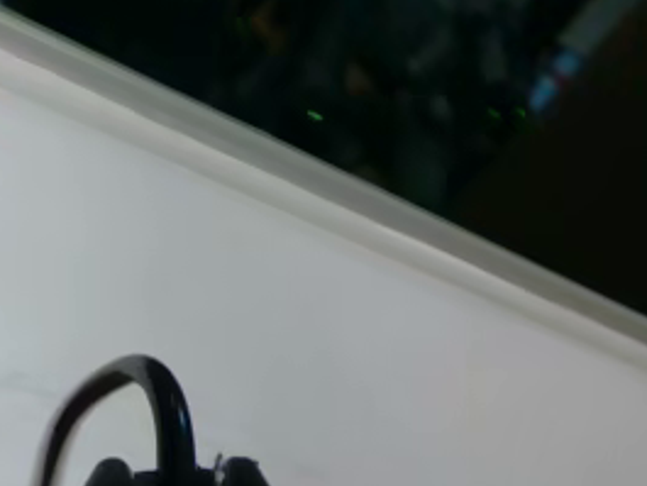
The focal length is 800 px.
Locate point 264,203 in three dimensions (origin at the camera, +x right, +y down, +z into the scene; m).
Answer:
(-0.041, -0.026, 0.537)

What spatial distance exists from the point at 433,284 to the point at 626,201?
1.783 ft

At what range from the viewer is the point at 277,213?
0.54 metres

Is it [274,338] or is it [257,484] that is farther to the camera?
[274,338]

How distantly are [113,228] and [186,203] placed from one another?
0.165 ft

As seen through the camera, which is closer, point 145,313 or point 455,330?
point 145,313

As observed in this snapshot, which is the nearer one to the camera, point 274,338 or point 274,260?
point 274,260

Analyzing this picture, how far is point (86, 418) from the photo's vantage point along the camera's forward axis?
0.59 meters

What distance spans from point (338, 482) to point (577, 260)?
51.1 centimetres

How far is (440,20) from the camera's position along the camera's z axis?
138.6 cm

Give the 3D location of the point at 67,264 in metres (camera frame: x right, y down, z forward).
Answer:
(-0.170, 0.015, 0.506)

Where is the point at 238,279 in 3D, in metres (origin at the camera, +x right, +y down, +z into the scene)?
(-0.062, 0.026, 0.558)

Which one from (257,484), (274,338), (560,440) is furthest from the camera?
(560,440)

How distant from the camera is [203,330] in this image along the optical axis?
57.4 centimetres

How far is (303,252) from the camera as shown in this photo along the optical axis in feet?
1.85

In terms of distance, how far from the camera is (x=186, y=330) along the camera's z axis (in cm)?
56.9

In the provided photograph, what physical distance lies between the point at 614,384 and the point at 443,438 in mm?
159

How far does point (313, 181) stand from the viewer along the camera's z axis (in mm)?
561

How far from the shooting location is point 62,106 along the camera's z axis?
452 millimetres

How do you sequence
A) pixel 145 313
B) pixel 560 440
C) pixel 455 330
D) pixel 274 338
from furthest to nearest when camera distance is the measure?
1. pixel 560 440
2. pixel 455 330
3. pixel 274 338
4. pixel 145 313

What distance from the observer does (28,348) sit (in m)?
0.53

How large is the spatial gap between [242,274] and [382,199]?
126 millimetres

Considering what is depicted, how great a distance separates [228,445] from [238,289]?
0.16 meters
